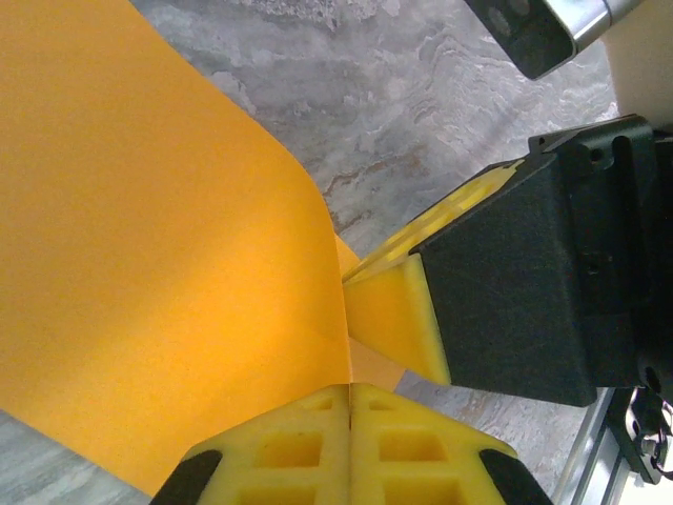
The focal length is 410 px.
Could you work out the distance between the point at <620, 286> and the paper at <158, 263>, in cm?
12.0 centimetres

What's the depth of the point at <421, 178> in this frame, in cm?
18.1 centimetres

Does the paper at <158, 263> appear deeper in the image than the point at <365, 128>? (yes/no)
No

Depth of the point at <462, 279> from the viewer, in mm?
96 millimetres

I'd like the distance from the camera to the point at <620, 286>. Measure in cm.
9.7 centimetres

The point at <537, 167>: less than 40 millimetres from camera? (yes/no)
No

